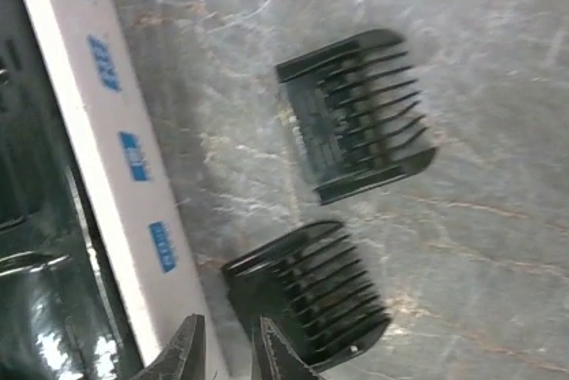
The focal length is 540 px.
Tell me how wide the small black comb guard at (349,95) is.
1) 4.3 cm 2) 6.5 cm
1) 4.3 cm
